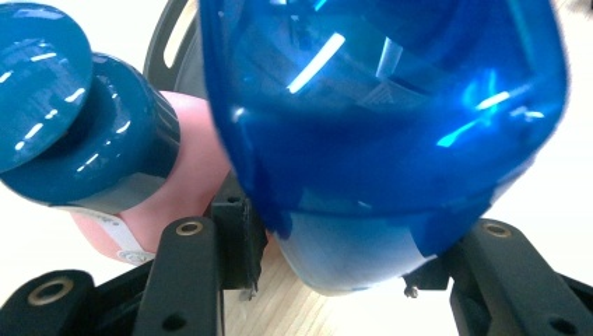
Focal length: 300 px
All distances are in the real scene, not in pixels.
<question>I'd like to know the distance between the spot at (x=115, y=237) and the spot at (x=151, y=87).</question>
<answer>4.5 centimetres</answer>
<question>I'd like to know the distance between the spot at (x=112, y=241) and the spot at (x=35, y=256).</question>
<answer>14.3 centimetres</answer>
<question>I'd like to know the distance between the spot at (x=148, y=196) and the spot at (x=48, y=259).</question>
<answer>16.1 centimetres</answer>
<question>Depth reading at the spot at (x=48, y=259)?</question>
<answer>18.2 centimetres</answer>
